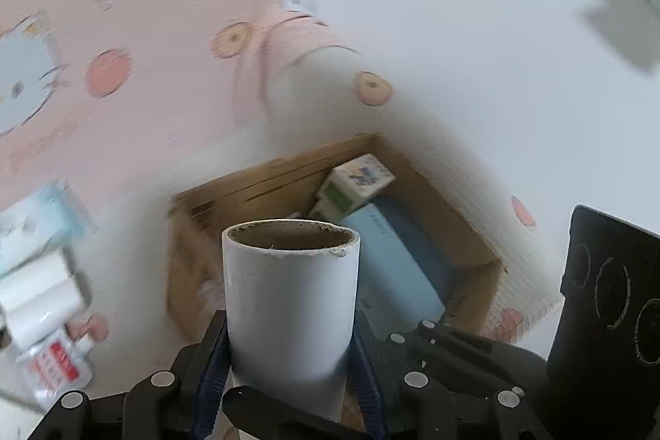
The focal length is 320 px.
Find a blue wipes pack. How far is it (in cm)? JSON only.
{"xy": [19, 229], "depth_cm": 26.5}
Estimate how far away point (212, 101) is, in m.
0.486
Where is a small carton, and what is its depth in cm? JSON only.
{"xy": [353, 187], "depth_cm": 33.4}
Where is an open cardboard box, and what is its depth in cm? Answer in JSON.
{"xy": [247, 192], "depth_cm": 27.8}
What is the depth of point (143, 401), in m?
0.068
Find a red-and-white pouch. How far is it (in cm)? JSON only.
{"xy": [56, 359], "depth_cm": 25.0}
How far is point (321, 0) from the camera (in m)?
0.442
